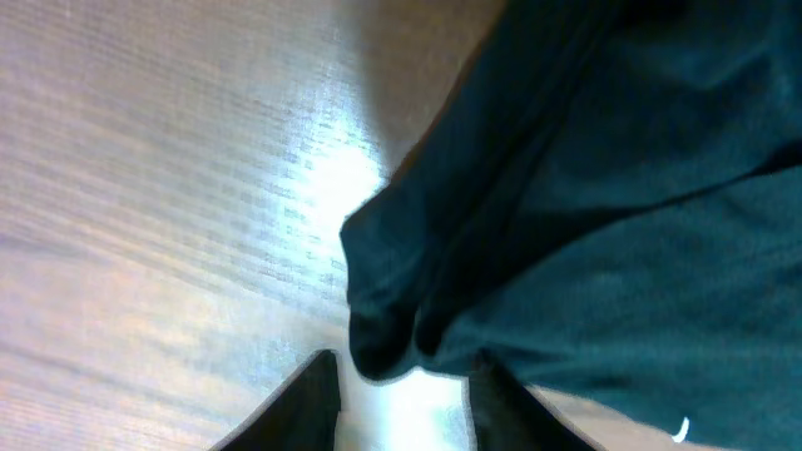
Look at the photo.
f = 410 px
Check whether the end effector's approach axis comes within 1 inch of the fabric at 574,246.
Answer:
nope
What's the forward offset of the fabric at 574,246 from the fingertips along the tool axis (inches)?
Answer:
1.4 inches
